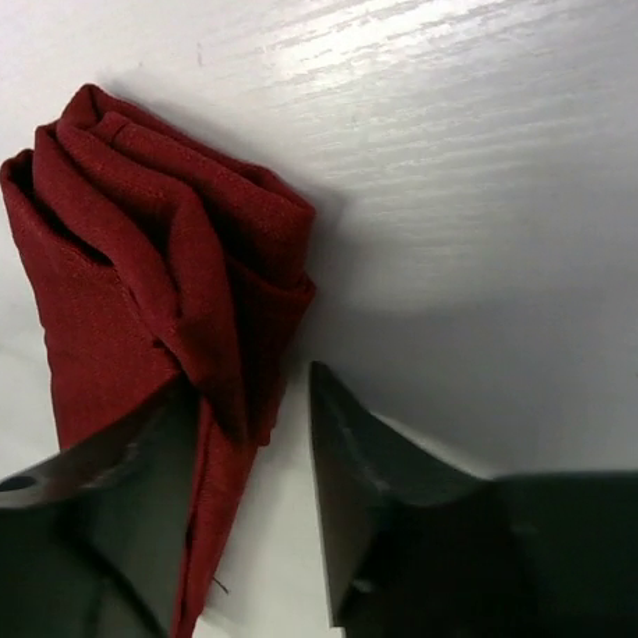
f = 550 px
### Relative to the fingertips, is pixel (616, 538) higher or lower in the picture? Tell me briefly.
In the picture, pixel (616, 538) appears lower than the fingertips.

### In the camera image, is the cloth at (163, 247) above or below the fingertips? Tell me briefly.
In the camera image, the cloth at (163, 247) is above the fingertips.

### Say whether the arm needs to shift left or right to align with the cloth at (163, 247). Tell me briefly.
From what I can see, left.

